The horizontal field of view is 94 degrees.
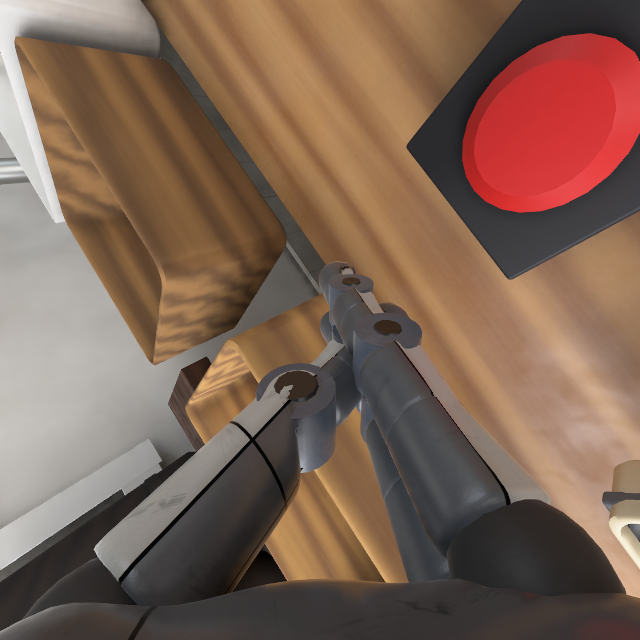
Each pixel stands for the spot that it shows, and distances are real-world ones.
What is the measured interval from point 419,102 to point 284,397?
219 mm

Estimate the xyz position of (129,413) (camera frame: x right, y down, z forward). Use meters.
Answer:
(-0.560, 0.275, 0.876)

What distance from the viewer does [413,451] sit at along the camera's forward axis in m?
0.05

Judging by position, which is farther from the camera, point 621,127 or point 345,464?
point 345,464

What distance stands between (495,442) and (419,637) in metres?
0.03

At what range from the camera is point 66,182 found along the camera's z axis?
0.41 meters

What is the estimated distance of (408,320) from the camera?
0.265 feet

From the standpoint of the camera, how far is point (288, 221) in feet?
4.75

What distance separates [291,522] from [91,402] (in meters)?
0.72

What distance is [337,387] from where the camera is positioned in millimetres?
78

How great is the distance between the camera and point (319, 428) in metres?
0.07

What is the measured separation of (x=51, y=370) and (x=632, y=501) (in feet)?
3.72

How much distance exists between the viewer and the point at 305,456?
0.07 meters

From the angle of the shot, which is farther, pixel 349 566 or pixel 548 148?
pixel 349 566

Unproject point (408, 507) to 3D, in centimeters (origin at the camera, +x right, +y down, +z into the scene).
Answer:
(1.9, 4.0, 6.3)

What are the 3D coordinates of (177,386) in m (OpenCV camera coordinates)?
(-0.281, 0.131, 0.587)

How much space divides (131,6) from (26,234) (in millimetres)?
952

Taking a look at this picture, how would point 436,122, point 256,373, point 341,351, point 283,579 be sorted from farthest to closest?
point 283,579
point 256,373
point 436,122
point 341,351

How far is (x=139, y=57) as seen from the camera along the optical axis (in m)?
0.33

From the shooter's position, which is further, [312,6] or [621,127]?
[312,6]

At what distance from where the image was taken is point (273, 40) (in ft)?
0.83

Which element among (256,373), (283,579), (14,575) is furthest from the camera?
(283,579)

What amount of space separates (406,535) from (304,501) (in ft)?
1.59
